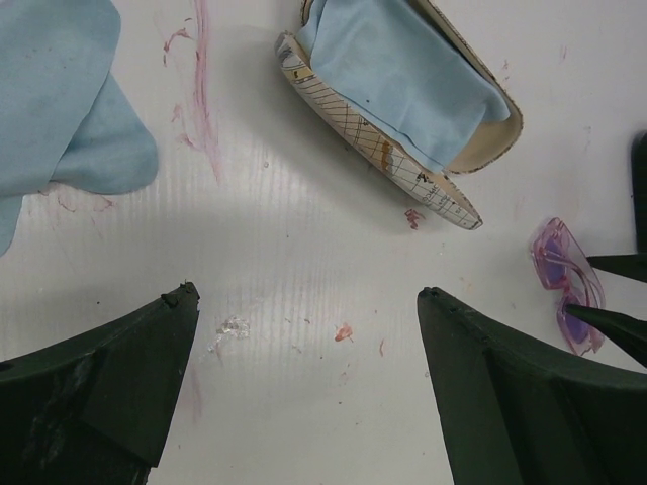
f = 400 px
[INFO] forward distance from fingertips along the gripper's pointing direction to the light-blue cloth located at [374, 50] (cm): 15.1
[INFO] the beige pouch located at [435, 191] left or right of hand: right
[INFO] gripper lateral delta to the light-blue cloth located at [374, 50] (cm; positive means left): -3.4
[INFO] the beige pouch located at [435, 191] forward distance from tips along the gripper's pointing direction (cm): 7.9
